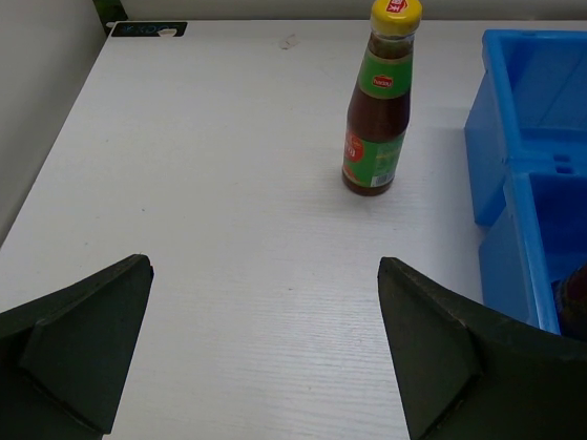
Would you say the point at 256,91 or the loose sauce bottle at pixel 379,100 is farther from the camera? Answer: the point at 256,91
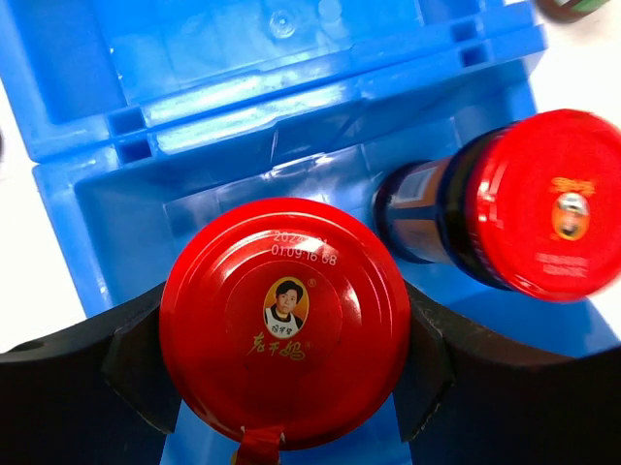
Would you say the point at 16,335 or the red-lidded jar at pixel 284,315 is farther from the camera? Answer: the point at 16,335
